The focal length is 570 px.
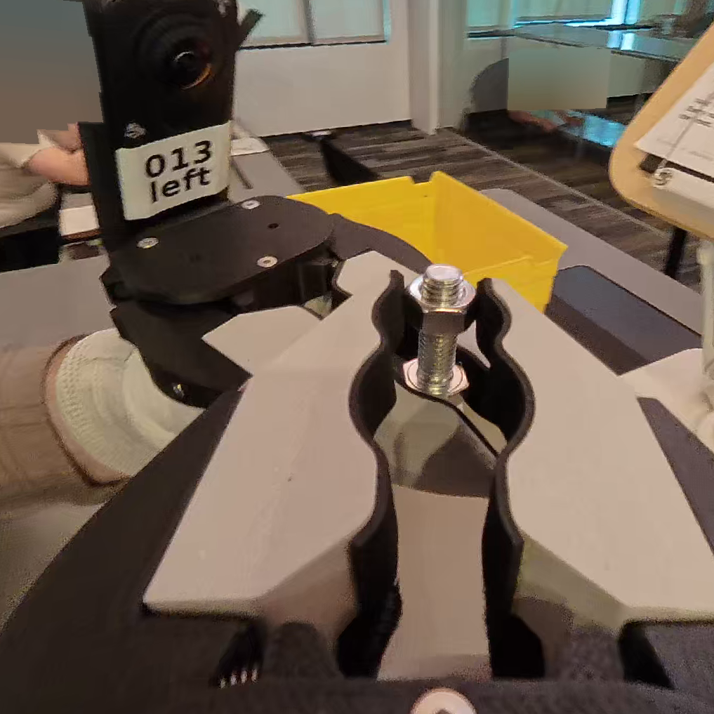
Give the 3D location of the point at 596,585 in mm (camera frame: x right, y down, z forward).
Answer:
(28, 26, 63)

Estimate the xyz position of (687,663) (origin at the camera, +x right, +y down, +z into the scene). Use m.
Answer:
(0.035, 0.032, 0.055)

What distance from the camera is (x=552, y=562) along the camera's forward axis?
0.07 meters

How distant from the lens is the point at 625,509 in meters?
0.07

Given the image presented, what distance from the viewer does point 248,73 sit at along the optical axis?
476.7cm

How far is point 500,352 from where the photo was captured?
4.01 inches

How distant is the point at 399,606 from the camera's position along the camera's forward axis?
0.30 m

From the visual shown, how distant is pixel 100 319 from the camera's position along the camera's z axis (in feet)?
1.93

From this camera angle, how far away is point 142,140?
0.18 metres

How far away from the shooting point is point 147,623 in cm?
6.7

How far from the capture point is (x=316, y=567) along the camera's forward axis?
69mm
